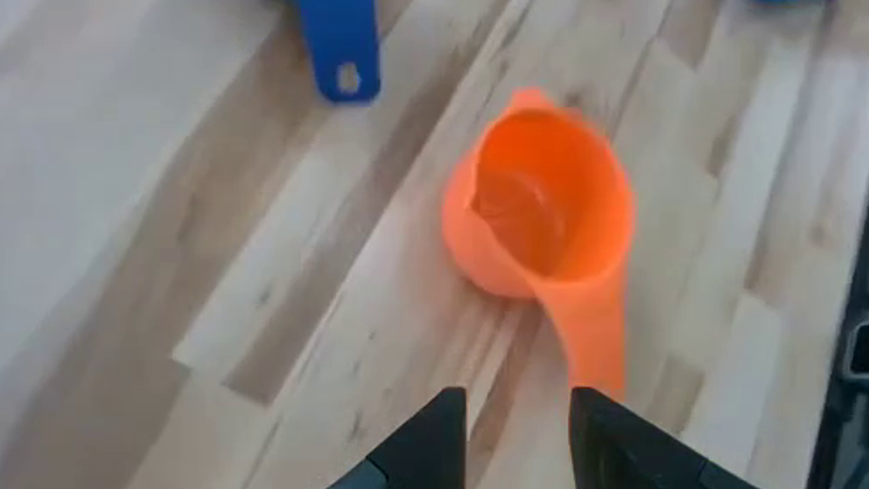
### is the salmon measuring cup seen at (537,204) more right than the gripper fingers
yep

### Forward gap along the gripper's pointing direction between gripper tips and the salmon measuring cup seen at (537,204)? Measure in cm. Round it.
Roughly 21 centimeters.

